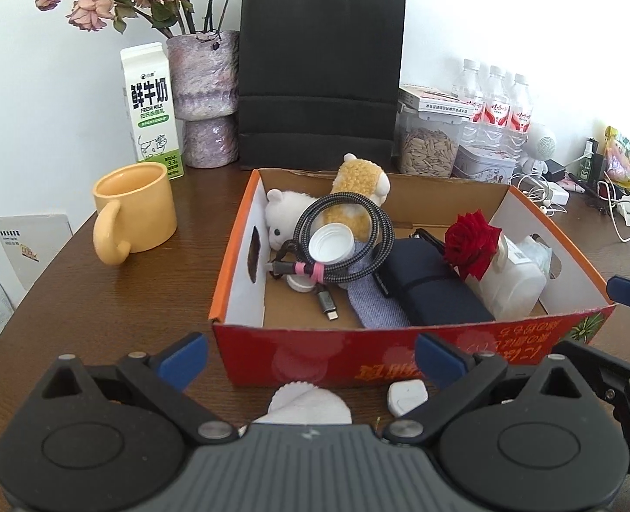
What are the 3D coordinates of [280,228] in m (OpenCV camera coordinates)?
(-0.035, -0.028, 0.328)

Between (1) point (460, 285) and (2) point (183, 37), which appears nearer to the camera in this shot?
(1) point (460, 285)

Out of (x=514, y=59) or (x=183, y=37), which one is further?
(x=514, y=59)

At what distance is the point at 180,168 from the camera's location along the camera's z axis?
19.92 inches

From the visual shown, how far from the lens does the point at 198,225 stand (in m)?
0.388

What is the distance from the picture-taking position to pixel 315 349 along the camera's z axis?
184 mm

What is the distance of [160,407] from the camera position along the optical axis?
6.5cm

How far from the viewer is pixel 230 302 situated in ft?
0.648

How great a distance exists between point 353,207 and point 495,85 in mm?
474

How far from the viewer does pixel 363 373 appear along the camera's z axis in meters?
0.205

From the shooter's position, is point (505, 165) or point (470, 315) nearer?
point (470, 315)

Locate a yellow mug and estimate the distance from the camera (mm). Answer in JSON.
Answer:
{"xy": [133, 212], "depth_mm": 308}

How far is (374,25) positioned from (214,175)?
0.357 meters

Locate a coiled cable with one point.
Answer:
(384, 242)

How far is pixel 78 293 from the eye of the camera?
0.915 feet

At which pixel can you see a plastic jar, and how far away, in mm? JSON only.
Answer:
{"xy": [516, 278], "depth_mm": 227}

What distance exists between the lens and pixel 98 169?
2.097 ft

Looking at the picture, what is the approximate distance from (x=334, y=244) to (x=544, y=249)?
0.718 feet

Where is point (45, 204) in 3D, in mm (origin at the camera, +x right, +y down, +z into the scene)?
(-775, -147, 689)

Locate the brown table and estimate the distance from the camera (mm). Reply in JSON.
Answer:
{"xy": [161, 295], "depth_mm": 288}

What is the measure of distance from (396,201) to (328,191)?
0.086 meters

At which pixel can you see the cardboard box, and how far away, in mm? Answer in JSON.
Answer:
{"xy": [401, 356], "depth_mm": 193}
